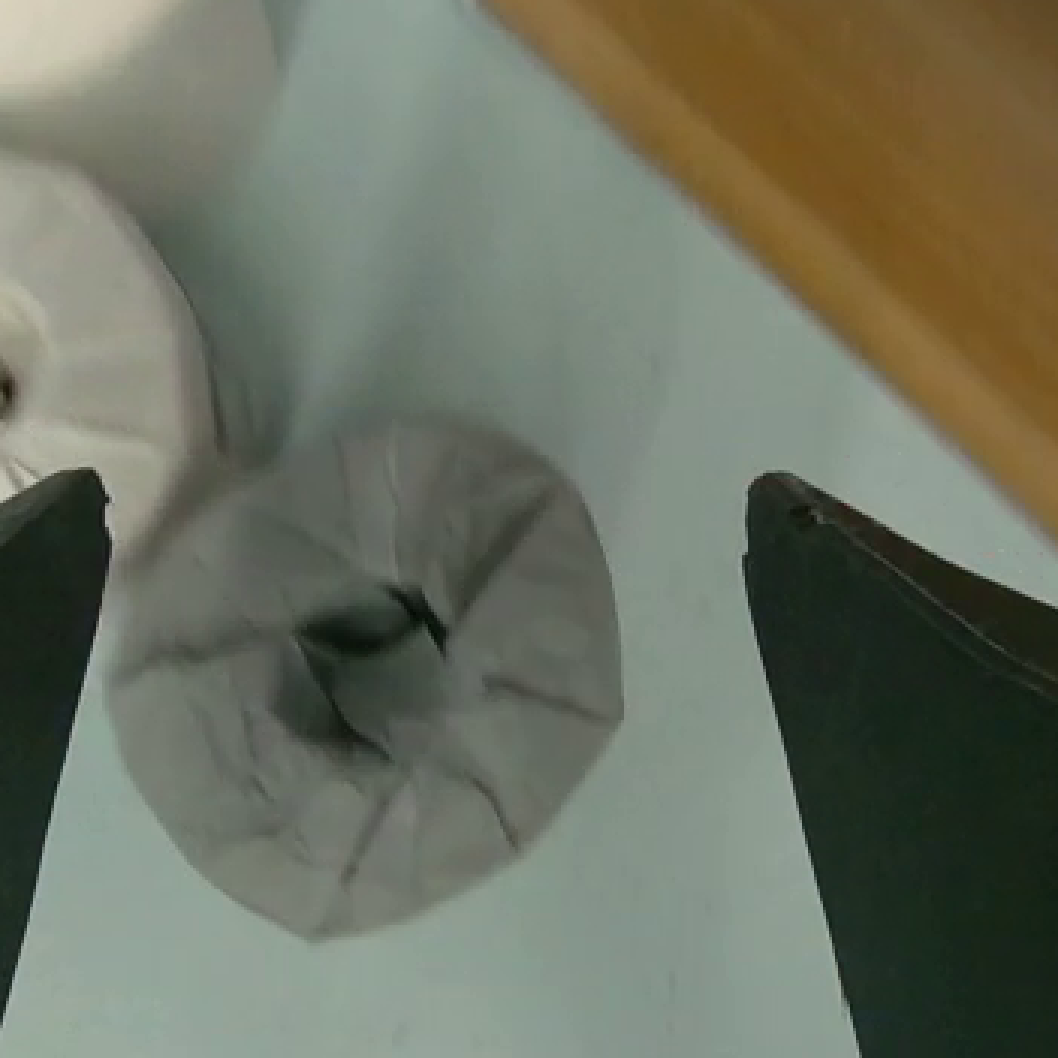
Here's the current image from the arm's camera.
Query: Which direction, left or right, would you tug the grey roll to get it farther from the middle of the image?
Result: Left.
Query: Were the photo reflected across its vertical midline, where would the grey roll end up, left or right?
Result: Right.
